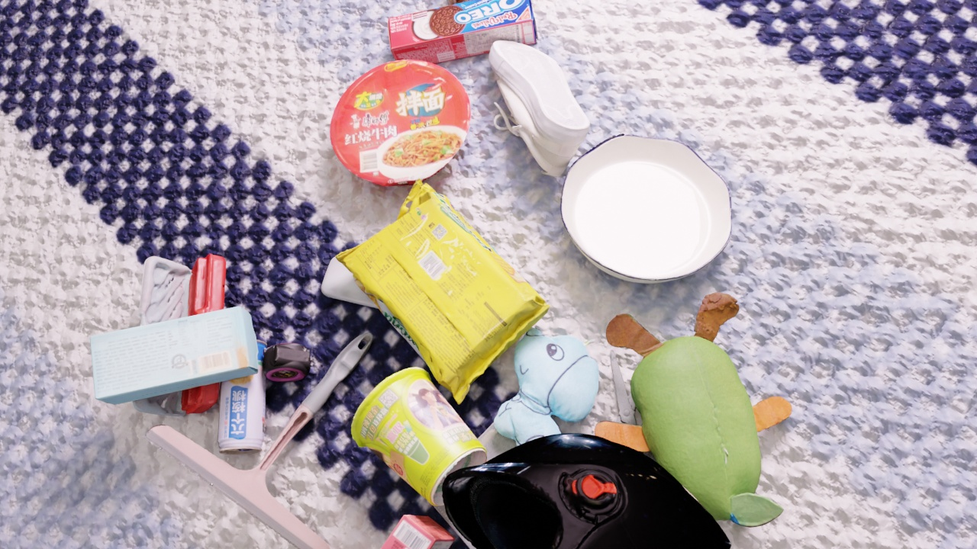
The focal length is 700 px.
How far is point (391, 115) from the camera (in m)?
0.92
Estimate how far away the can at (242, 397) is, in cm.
85.7
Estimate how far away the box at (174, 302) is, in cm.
87.6
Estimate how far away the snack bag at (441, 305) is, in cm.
83.4
